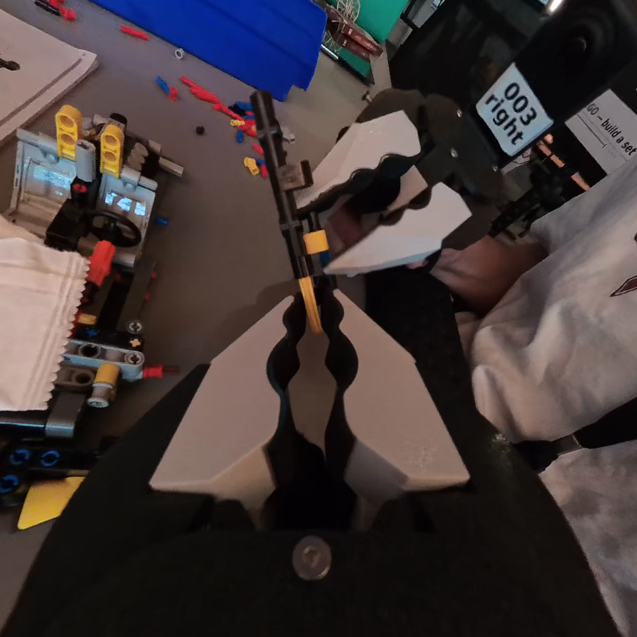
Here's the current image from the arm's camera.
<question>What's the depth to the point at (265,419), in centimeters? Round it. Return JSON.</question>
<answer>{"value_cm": 8}</answer>
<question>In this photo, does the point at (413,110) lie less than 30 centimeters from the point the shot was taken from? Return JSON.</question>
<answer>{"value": true}</answer>
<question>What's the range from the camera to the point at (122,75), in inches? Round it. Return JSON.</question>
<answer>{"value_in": 11}</answer>
